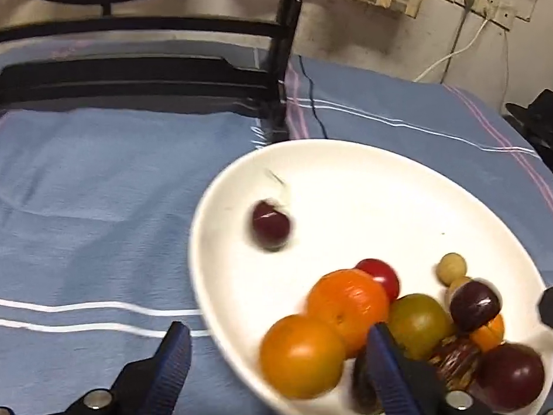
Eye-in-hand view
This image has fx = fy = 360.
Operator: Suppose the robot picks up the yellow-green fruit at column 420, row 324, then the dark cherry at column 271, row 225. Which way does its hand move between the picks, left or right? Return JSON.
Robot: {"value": "left"}
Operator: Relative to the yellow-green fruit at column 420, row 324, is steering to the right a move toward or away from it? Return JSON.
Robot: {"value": "toward"}
